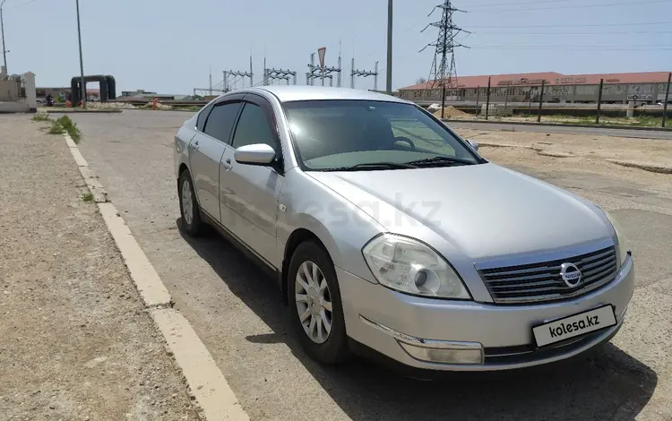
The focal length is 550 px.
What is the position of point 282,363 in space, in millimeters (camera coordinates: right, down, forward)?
(-316, 905, 3244)

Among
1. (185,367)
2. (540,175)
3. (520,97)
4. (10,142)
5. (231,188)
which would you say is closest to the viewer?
(185,367)

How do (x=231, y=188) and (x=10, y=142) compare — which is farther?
(x=10, y=142)

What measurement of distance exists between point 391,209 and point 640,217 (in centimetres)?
534

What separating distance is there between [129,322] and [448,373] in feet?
7.25

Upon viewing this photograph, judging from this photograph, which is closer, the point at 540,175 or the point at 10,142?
the point at 540,175

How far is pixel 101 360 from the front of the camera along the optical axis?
10.4 feet

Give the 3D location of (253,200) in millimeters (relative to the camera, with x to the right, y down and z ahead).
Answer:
(-596, -74, 3938)

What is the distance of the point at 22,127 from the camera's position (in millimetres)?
20391

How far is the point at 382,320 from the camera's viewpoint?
263cm

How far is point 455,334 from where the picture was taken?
2.50 metres

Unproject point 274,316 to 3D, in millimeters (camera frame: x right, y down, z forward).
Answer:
(-440, 761, 3928)

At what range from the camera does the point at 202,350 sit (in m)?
3.26

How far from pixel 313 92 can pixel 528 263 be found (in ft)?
8.23

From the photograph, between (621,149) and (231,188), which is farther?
(621,149)

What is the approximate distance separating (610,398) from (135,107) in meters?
62.0

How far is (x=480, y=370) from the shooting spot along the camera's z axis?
8.36 ft

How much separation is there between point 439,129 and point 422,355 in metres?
2.51

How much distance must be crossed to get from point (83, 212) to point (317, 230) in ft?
15.3

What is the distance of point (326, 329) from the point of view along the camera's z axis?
10.0 feet

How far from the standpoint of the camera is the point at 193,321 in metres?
3.82

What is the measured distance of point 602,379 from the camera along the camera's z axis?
10.2 feet

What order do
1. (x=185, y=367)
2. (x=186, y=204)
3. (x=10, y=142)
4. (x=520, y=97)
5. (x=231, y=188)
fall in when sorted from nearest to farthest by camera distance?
(x=185, y=367) → (x=231, y=188) → (x=186, y=204) → (x=10, y=142) → (x=520, y=97)
